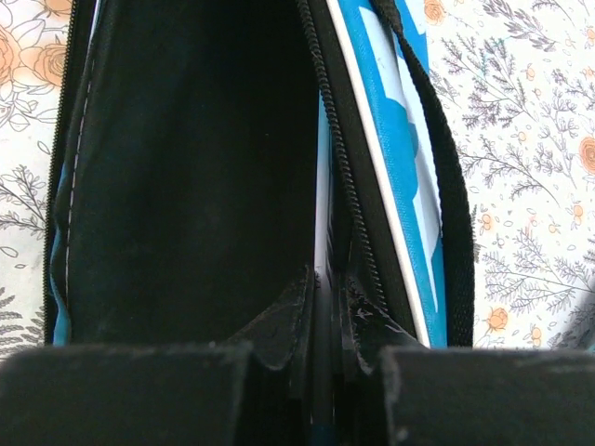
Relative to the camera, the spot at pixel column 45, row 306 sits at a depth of 8.8 inches.
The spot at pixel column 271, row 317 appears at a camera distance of 3.7 inches.
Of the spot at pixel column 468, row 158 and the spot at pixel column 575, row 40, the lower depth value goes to the spot at pixel column 468, row 158.
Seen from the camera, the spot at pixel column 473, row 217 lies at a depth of 12.7 inches.
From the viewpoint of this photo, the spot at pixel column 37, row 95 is 9.4 inches away.
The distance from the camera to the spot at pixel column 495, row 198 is 13.0 inches.
